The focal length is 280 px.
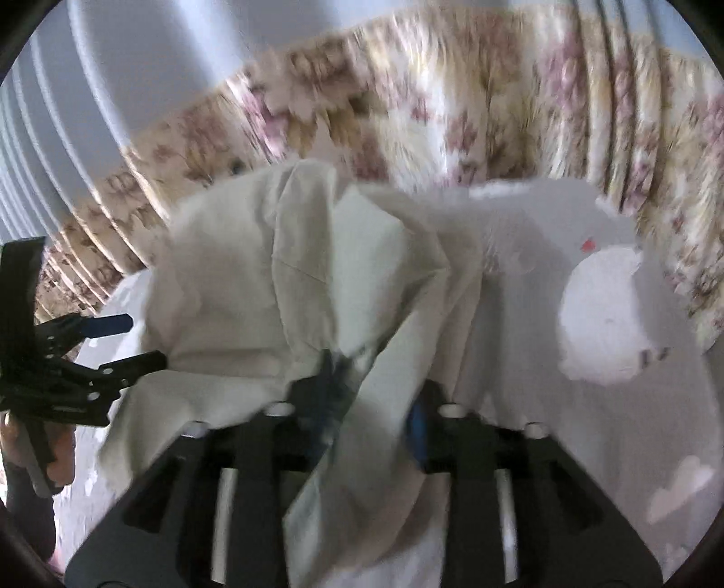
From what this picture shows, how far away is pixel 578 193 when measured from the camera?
0.821ft

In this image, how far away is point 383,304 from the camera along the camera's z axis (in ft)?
0.411

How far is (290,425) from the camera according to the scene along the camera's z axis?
73mm

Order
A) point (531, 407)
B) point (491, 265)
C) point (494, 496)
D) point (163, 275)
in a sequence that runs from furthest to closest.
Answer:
1. point (491, 265)
2. point (163, 275)
3. point (531, 407)
4. point (494, 496)

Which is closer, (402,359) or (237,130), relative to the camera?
(402,359)

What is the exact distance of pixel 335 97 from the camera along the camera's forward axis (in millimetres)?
356

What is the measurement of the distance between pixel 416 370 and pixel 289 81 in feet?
1.307

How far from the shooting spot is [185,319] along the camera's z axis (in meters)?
0.165

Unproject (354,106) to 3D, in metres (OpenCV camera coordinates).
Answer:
(-0.013, -0.293, 0.377)

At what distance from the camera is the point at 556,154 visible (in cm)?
28.9

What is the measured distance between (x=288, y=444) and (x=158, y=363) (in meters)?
0.143

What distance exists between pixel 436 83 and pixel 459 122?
0.197ft

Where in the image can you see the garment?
(254, 281)

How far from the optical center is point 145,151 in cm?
32.5

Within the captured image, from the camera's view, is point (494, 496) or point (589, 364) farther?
point (589, 364)

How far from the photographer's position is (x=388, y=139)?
0.406 meters

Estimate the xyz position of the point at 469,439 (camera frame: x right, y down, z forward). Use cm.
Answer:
(2.9, 4.1, 6.5)

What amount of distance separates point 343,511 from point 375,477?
0.020 meters
